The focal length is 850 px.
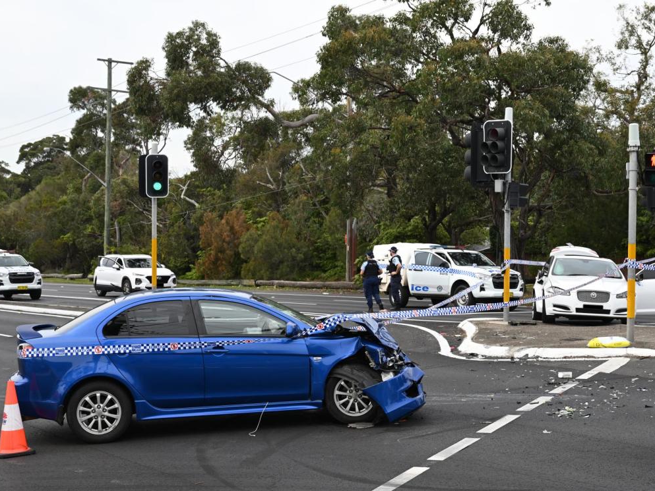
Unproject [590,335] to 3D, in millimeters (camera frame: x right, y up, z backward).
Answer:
(4751, -1631, -15206)

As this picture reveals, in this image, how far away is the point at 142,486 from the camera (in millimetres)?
6713

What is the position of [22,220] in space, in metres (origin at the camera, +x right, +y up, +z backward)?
(-27.65, 2.28, -77.83)

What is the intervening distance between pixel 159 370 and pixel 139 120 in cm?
3575

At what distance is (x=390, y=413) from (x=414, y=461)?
1287mm

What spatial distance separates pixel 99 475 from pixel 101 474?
4 cm

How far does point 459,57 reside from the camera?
94.6ft

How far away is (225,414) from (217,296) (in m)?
1.18

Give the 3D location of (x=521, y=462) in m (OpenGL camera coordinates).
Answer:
(1.63, -1.83, -7.10)

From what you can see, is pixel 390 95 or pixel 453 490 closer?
pixel 453 490

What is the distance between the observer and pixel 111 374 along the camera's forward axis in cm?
818

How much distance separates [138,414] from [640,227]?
3401 cm

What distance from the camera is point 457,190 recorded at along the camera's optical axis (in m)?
33.8

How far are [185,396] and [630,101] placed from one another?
3212 centimetres

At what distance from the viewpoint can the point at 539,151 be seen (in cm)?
3087

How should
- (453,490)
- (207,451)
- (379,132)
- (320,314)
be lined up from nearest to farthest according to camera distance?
(453,490) < (207,451) < (320,314) < (379,132)

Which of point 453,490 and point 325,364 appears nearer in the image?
point 453,490

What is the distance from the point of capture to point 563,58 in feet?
95.6

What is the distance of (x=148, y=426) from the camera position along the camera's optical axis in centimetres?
906

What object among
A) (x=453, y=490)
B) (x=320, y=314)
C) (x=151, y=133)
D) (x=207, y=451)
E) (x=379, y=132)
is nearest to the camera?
(x=453, y=490)

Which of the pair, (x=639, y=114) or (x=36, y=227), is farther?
(x=36, y=227)

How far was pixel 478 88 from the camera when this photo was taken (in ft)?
92.2

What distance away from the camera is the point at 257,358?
8.40 m
